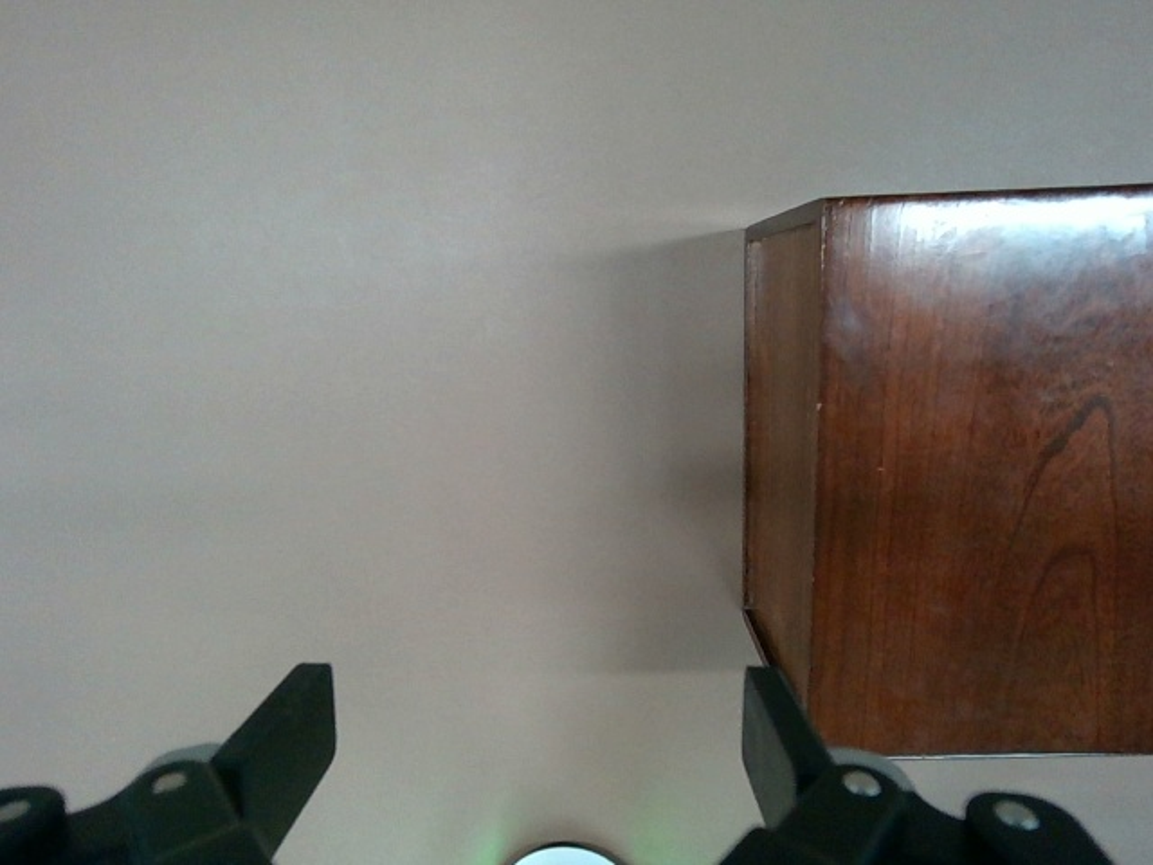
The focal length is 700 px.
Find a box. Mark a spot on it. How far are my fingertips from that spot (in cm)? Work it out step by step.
Where the fingertips would meet: at (538, 704), depth ≈ 16.4 cm
Box: at (955, 469), depth ≈ 39.8 cm
Forward = object depth - fingertip depth = 39.8 - 16.4 = 23.4 cm
Right of the fingertips ≈ 22.5 cm
Down from the fingertips ≈ -4.6 cm
Distance = √(forward² + right² + down²) = √(23.4² + 22.5² + (-4.6)²) = 32.8 cm
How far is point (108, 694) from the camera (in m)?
0.683
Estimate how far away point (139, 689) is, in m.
0.681
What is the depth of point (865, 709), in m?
0.433
